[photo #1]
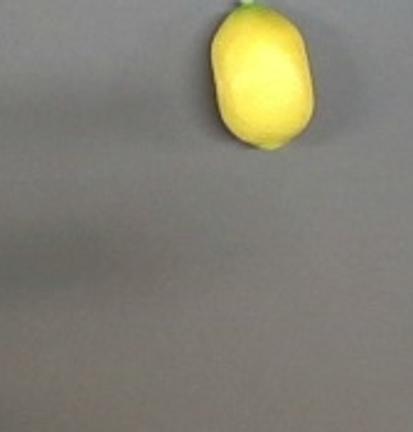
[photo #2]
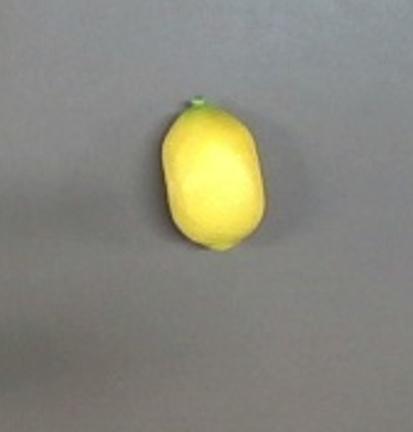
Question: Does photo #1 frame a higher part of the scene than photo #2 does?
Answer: no

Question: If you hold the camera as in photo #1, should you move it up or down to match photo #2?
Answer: up

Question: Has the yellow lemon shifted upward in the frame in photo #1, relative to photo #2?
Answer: yes

